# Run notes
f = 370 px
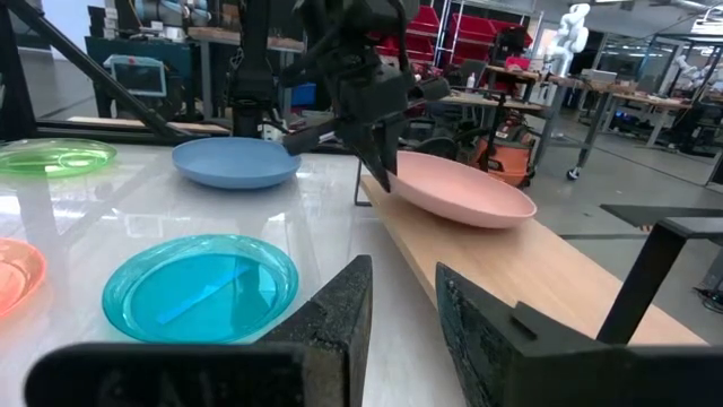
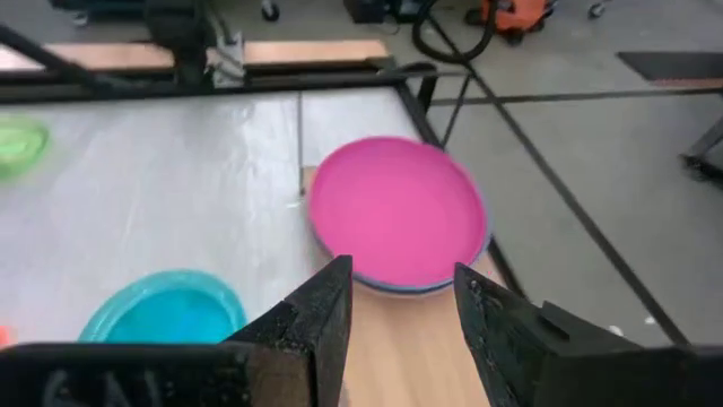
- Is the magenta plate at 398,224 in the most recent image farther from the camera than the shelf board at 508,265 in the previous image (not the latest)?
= Yes.
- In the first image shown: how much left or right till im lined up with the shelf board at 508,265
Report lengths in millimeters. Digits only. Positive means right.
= 127
